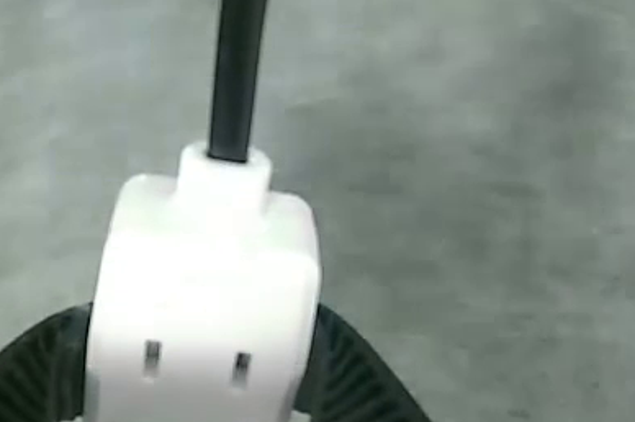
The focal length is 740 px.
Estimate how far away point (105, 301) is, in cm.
11.2
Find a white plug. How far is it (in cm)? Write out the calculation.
Position in the image: (208, 282)
Endpoints: (87, 358), (296, 393)
Size in pixels = sqrt((296 - 87)^2 + (393 - 358)^2) = 212 px
True size: about 3.3 cm
Depth = focal length * true size / size in pixels = 740 * 3.3 / 212 = 11.5 cm
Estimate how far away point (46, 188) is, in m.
0.17
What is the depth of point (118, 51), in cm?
16.4
